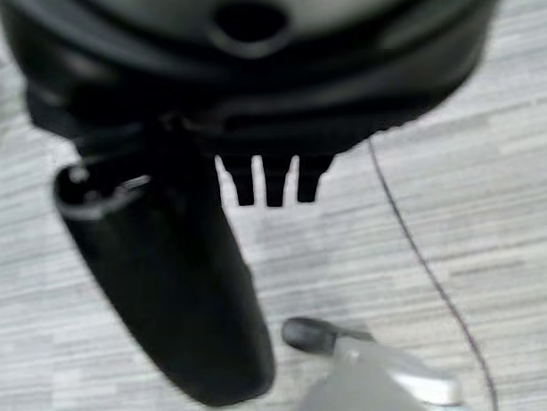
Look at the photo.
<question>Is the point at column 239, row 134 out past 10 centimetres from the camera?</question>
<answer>No.</answer>
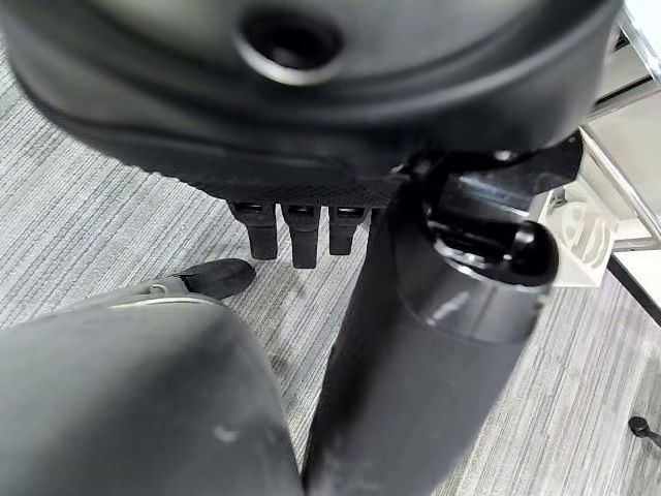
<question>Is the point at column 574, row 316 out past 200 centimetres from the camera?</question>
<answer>No.</answer>
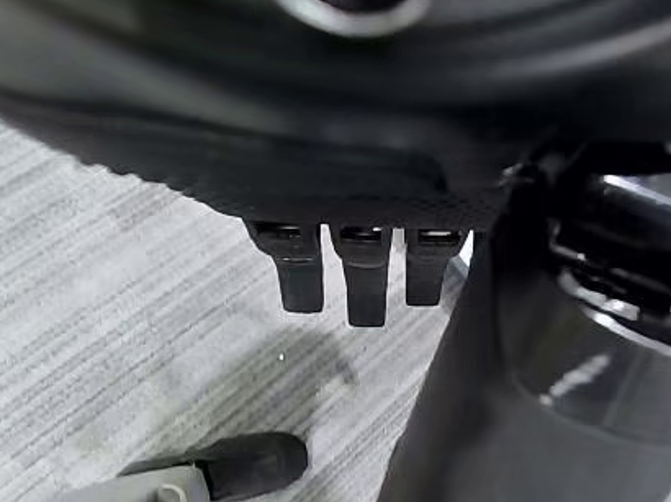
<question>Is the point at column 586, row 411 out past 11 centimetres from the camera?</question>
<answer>No.</answer>
